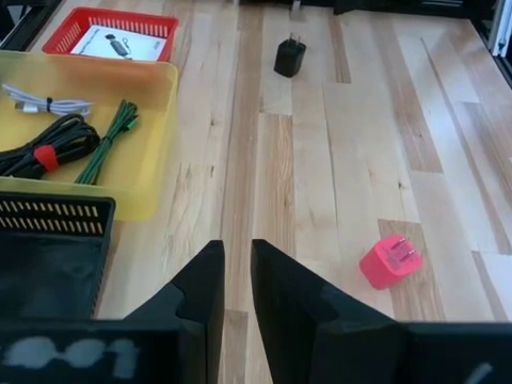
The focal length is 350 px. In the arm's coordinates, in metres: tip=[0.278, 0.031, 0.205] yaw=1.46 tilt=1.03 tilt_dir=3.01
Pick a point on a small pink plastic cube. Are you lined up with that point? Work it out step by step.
Small pink plastic cube: pixel (387, 261)
Where the gripper would land if lowered vertically: below the image
Gap right in the image ≈ 0.148 m
Gap up in the image ≈ 0.090 m
Image right, in the arm's axes = (cos(yaw), sin(yaw)) = (cos(1.46), sin(1.46)) = (0.111, 0.994)
Image up, in the arm's axes = (-sin(yaw), cos(yaw)) = (-0.994, 0.111)
Move = gap right * image right + gap up * image up = 0.148 * (0.111, 0.994) + 0.090 * (-0.994, 0.111) = (-0.073, 0.157) m
New position = tip + move = (0.278, 0.031) + (-0.073, 0.157) = (0.205, 0.188) m
Distance to move = sqrt((-0.073)^2 + 0.157^2) = 0.173 m
Lined up (within 0.02 m)? 0.173 >= 0.02, so no
